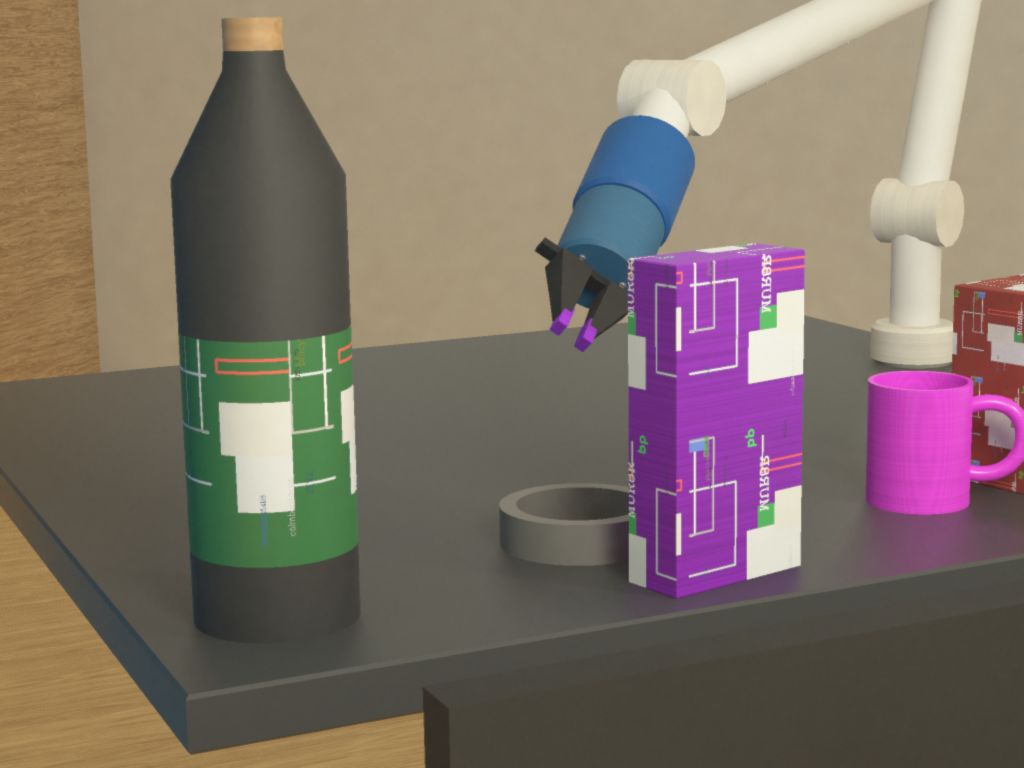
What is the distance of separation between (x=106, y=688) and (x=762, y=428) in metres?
2.209

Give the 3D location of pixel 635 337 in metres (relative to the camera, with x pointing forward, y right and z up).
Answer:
(1.002, 0.066, 0.025)

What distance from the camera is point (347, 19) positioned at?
4.942 meters

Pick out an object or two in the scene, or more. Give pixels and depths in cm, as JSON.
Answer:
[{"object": "box", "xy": [714, 416], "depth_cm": 100.1}, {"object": "bottle", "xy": [265, 356], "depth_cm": 91.7}]

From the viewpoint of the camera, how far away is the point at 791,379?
1032 mm

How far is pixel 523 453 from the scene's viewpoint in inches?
52.76

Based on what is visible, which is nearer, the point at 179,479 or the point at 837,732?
the point at 837,732

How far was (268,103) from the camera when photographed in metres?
0.913

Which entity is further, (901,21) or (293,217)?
(901,21)

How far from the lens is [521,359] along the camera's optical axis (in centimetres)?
169.9

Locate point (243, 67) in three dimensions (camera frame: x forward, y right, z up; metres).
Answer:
(0.917, -0.132, 0.156)

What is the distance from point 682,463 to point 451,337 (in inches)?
159.02

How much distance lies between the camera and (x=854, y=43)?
4520 millimetres

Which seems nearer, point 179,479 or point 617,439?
point 179,479

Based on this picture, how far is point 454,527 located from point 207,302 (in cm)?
29.1

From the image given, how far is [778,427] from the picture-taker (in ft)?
3.384

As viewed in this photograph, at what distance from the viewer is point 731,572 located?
102.6cm

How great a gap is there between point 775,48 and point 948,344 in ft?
1.085
